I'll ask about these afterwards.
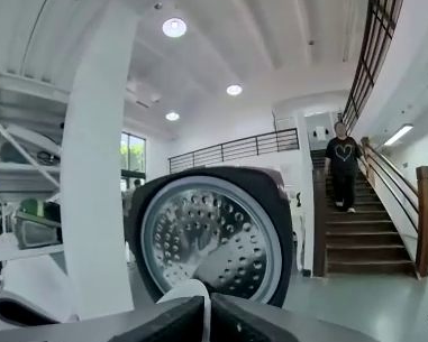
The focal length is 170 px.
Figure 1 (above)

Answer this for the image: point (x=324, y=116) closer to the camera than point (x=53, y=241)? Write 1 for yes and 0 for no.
0

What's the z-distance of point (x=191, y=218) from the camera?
It's 0.24 m away.

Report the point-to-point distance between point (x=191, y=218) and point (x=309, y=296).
~1.83 m

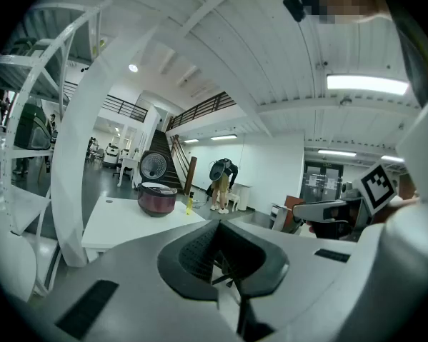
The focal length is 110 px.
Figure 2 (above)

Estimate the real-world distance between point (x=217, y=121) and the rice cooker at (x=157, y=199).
Somewhere around 2.97 m.

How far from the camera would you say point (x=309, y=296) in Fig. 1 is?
Point (x=309, y=296) in Fig. 1 sits about 1.26 m away.

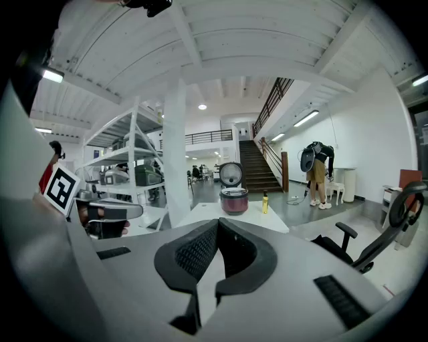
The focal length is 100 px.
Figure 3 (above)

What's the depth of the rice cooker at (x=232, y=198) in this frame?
Around 0.76 m.

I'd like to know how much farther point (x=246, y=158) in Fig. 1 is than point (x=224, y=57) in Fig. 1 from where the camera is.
It's 1.25 m farther away.

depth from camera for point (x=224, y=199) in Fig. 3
I'd say 0.80 m.

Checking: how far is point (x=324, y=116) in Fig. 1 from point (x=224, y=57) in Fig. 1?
Close to 3.52 m.

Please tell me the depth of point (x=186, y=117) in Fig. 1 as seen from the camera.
About 7.13 m.

